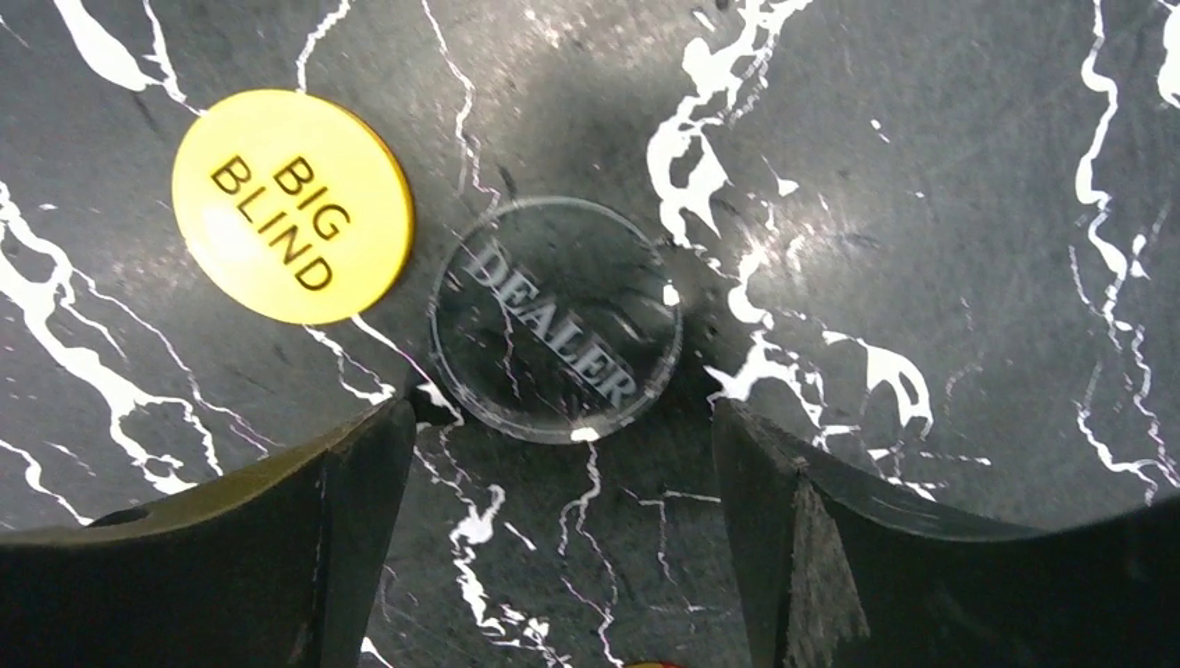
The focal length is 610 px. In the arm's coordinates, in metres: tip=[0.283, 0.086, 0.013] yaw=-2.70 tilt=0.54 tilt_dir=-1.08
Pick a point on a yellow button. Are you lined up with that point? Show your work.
Yellow button: pixel (292, 205)
Going straight down, the gripper lands at: (559, 407)
Offset right in the picture ≈ -0.056 m
Offset up in the picture ≈ 0.051 m
Picture right, in the arm's axes = (cos(yaw), sin(yaw)) = (cos(-2.70), sin(-2.70)) = (-0.904, -0.427)
Picture up, in the arm's axes = (-sin(yaw), cos(yaw)) = (0.427, -0.904)
Move = offset right × picture right + offset up × picture up = -0.056 × (-0.904, -0.427) + 0.051 × (0.427, -0.904) = (0.072, -0.022) m
Goal = tip + move = (0.283, 0.086) + (0.072, -0.022) = (0.355, 0.064) m
Distance to move = √(0.072² + (-0.022)²) = 0.075 m
Lined up (within 0.02 m)? 0.075 ≥ 0.02, so no
